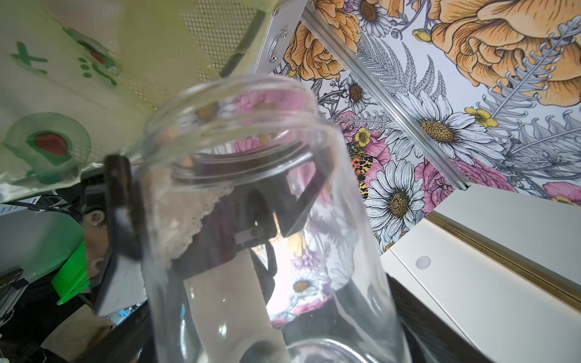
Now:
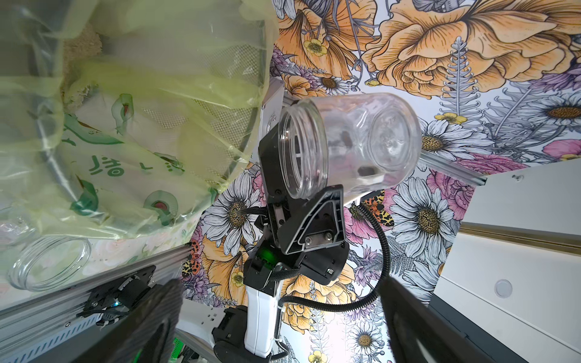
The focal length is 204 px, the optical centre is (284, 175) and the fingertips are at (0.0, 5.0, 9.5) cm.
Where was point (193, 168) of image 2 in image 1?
[138, 81]
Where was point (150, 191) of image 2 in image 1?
[30, 110]
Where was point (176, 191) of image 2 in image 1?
[90, 119]
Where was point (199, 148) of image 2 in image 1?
[156, 49]
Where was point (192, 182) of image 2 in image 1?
[129, 106]
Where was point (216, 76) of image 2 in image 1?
out of view
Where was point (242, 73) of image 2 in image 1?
out of view
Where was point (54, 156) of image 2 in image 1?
out of view
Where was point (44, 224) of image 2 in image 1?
out of view
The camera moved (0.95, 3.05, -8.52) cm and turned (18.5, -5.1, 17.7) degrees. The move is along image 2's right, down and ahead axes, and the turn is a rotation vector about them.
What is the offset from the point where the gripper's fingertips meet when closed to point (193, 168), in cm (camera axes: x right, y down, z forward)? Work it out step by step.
In image 1: (138, 81)
Lens distortion: small
With the camera's turn undone = (138, 81) rotated by (-18.5, 5.1, -17.7) degrees = (161, 194)
Shift in x = 161 − 193 = -32 px
Pixels from centre = 161 − 284 = -123 px
Depth = (focal length × move right − pixels from centre × move ahead) / shift = (204 × 0.95 − (-123) × (-8.52)) / (-32) = (193.8 − 1047.96) / (-32) = -854.16 / (-32) = 26.7 cm
Right of the camera = (x − centre x) × depth / focal length = (193 − 284) × 26.7 / 204 = -11.9 cm
Down from the camera = (y − centre y) × depth / focal length = (168 − 175) × 26.7 / 204 = -0.9 cm
Offset = (right, down, depth) − fingertips = (-11.9, -0.9, 26.7) − (0.0, 5.0, 9.5) = (-11.9, -5.9, 17.2) cm
Would closing now pinch that exact spot? no
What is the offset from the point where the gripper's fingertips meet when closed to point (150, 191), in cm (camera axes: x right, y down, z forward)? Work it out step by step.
In image 1: (30, 110)
Lens distortion: small
With the camera's turn undone = (30, 110) rotated by (-18.5, 5.1, -17.7) degrees = (72, 250)
Shift in x = 72 − 150 = -78 px
Pixels from centre = 72 − 284 = -212 px
Depth = (focal length × move right − pixels from centre × move ahead) / shift = (204 × 0.95 − (-212) × (-8.52)) / (-78) = (193.8 − 1806.24) / (-78) = -1612.44 / (-78) = 20.7 cm
Right of the camera = (x − centre x) × depth / focal length = (150 − 284) × 20.7 / 204 = -13.6 cm
Down from the camera = (y − centre y) × depth / focal length = (191 − 175) × 20.7 / 204 = 1.6 cm
Offset = (right, down, depth) − fingertips = (-13.6, 1.6, 20.7) − (0.0, 5.0, 9.5) = (-13.6, -3.4, 11.2) cm
Would closing now pinch that exact spot? no
